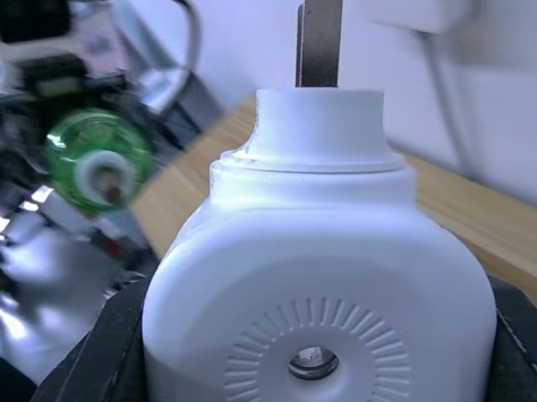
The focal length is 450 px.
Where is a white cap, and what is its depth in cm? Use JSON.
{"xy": [313, 130], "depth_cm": 6.9}
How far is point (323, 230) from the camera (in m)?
0.07
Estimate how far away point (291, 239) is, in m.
0.07
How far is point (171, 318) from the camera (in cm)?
6.7
